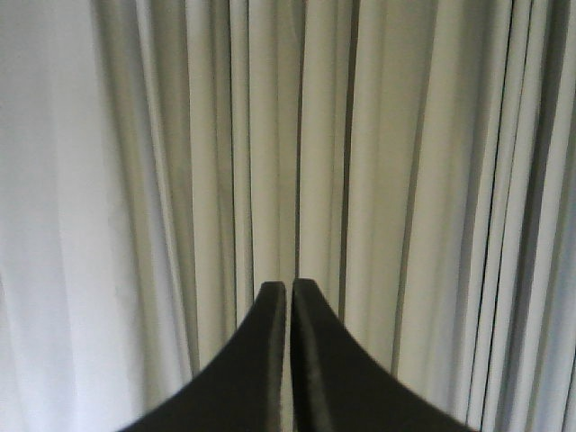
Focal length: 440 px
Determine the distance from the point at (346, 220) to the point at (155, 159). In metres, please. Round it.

roughly 0.45 metres

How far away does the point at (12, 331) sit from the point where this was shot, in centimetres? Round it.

roughly 91 centimetres

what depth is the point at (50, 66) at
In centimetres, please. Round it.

roughly 87 centimetres

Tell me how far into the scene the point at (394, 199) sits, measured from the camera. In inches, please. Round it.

roughly 40 inches

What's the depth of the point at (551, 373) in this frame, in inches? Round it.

roughly 42 inches

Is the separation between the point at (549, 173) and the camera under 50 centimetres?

no

